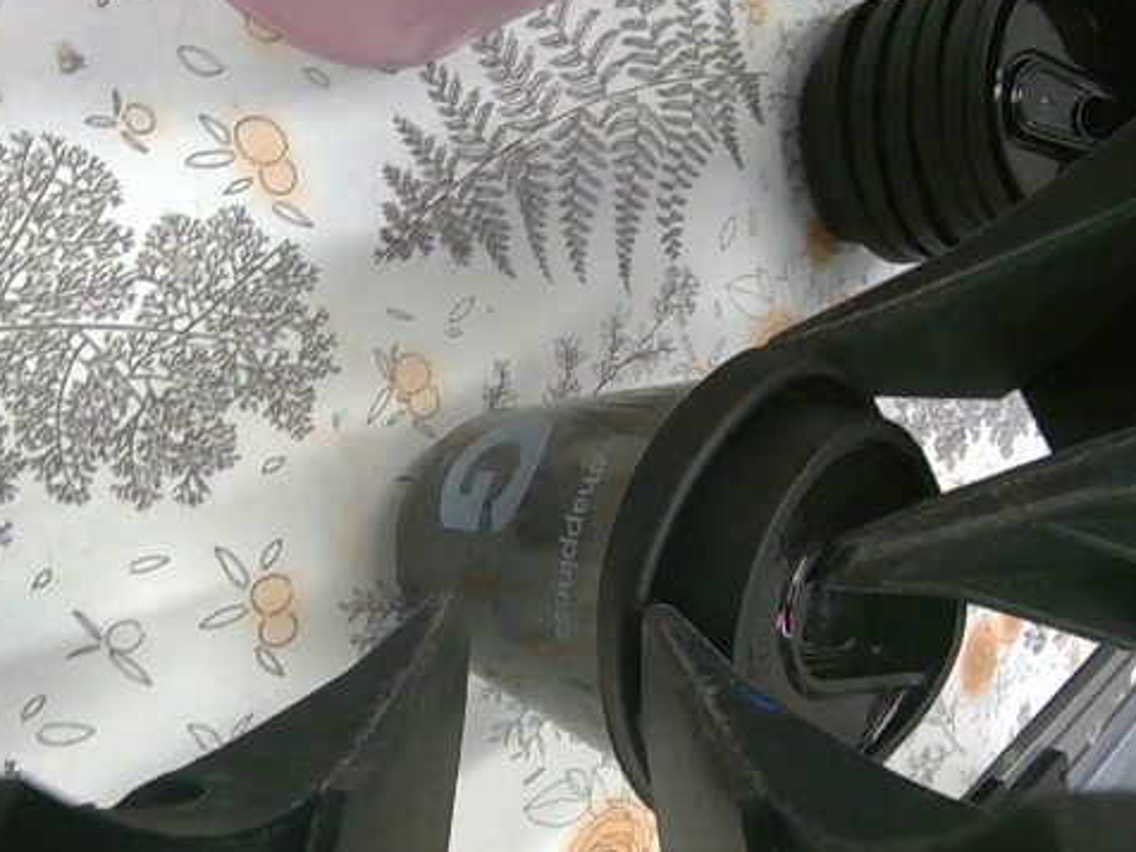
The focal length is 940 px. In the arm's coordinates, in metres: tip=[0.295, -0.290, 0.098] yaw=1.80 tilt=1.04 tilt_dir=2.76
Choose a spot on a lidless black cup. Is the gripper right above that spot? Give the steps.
Lidless black cup: at (702, 497)
Going straight down, the gripper lands at: (550, 625)
Error right in the picture ≈ 0.015 m
Error up in the picture ≈ 0.021 m
Picture right, in the arm's axes = (cos(yaw), sin(yaw)) = (cos(1.80), sin(1.80)) = (-0.227, 0.974)
Picture up, in the arm's axes = (-sin(yaw), cos(yaw)) = (-0.974, -0.227)
Move = error right × picture right + error up × picture up = 0.015 × (-0.227, 0.974) + 0.021 × (-0.974, -0.227) = (-0.024, 0.010) m
New position = tip + move = (0.295, -0.290) + (-0.024, 0.010) = (0.271, -0.280) m
Distance to move = √((-0.024)² + 0.010²) = 0.026 m
Lined up (within 0.02 m)? 0.026 ≥ 0.02, so no
